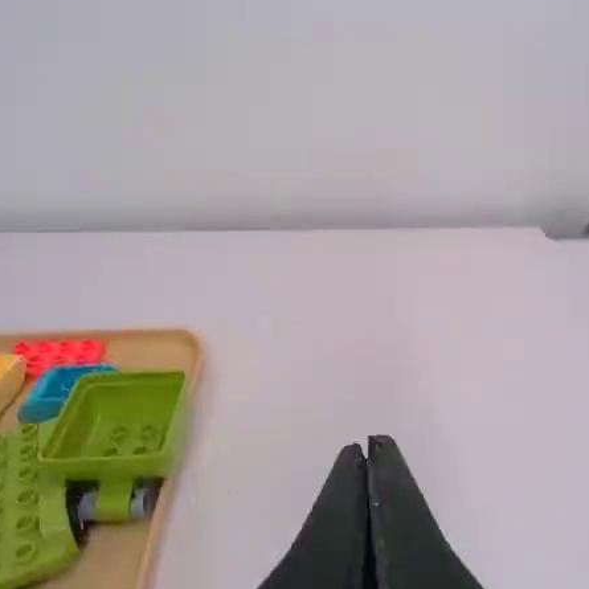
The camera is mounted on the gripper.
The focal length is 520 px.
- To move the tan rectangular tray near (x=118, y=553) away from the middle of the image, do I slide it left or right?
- left
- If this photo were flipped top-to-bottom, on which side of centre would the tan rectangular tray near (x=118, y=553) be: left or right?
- left
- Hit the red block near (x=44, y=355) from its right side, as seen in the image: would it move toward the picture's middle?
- no
